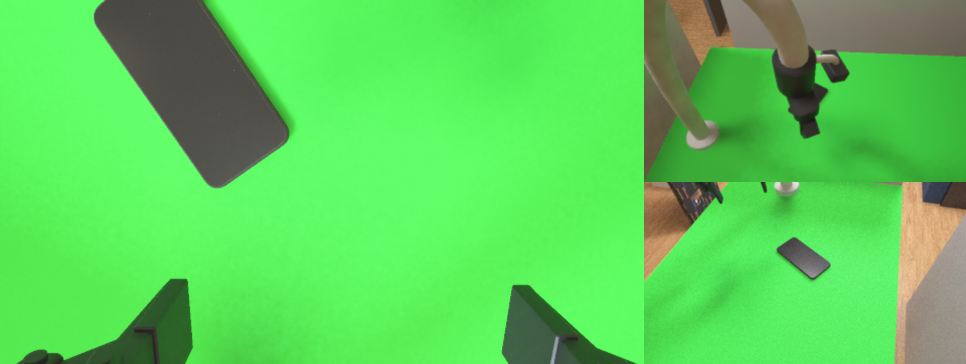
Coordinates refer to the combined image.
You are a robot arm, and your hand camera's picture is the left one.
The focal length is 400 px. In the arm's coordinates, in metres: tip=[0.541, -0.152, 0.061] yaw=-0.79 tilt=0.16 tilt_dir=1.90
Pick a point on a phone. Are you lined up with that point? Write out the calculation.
Phone: at (194, 83)
Where the gripper would land: (366, 201)
Gap right in the image: about -0.123 m
Gap up in the image: about 0.081 m
Image right, in the arm's axes = (cos(yaw), sin(yaw)) = (cos(-0.79), sin(-0.79)) = (0.704, -0.710)
Image up, in the arm's axes = (-sin(yaw), cos(yaw)) = (0.710, 0.704)
Move = gap right * image right + gap up * image up = -0.123 * (0.704, -0.710) + 0.081 * (0.710, 0.704) = (-0.029, 0.144) m
Goal = tip + move = (0.541, -0.152) + (-0.029, 0.144) = (0.512, -0.008) m
Length of the move = sqrt((-0.029)^2 + 0.144^2) = 0.147 m
Lined up (within 0.02 m)? 0.147 >= 0.02, so no
